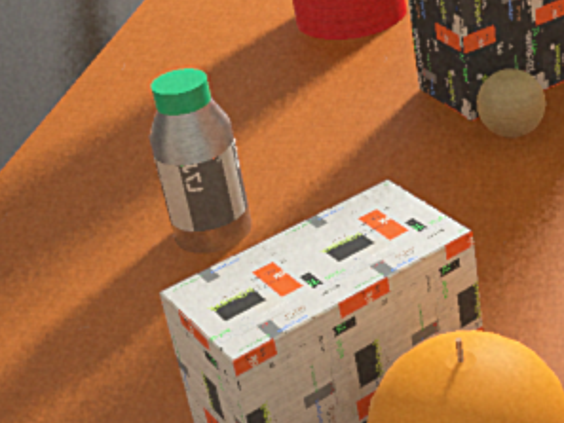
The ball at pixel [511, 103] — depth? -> Roughly 71.3 cm from the viewpoint.
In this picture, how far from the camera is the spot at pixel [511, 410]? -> The spot at pixel [511, 410] sits about 44.3 cm away.
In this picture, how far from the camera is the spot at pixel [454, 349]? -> Approximately 46.5 cm.
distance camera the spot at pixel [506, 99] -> The spot at pixel [506, 99] sits about 71.3 cm away.
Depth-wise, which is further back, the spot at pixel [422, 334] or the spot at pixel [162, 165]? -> The spot at pixel [162, 165], it's more distant.
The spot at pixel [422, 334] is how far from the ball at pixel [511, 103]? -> Roughly 22.8 cm.
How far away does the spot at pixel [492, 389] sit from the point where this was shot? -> 44.6 cm.
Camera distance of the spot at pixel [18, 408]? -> The spot at pixel [18, 408] sits about 60.7 cm away.
